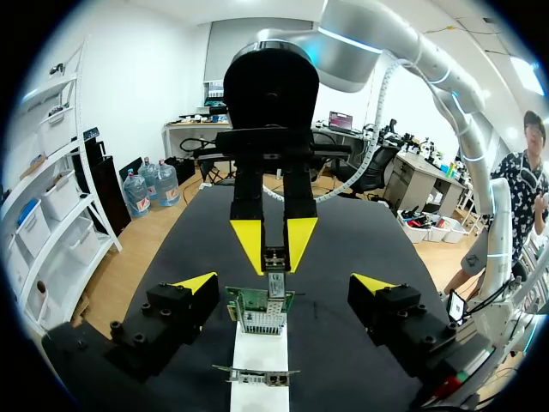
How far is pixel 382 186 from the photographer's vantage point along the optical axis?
69.05 inches

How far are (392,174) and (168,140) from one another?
10.025ft

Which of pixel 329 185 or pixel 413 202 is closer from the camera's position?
pixel 413 202

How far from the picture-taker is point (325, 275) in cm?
34.9

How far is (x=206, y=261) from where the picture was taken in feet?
1.128

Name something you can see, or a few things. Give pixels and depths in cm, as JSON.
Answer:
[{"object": "network port", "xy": [259, 322], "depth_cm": 19.0}]

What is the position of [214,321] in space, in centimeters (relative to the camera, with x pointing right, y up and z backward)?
(-11.2, -18.4, -24.2)

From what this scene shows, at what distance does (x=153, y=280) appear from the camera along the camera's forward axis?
27.4 centimetres

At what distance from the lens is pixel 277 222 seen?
1.565 ft

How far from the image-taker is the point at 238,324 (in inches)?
9.30

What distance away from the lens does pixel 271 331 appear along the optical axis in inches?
8.34

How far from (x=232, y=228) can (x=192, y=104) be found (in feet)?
10.175

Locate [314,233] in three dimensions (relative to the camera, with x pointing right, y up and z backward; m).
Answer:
(0.080, -0.061, -0.454)

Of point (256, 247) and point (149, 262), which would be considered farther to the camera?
point (149, 262)

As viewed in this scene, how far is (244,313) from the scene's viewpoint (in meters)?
0.175

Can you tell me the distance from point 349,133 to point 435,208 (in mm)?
1545

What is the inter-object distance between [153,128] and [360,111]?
10.196 ft

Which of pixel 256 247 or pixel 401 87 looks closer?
pixel 256 247
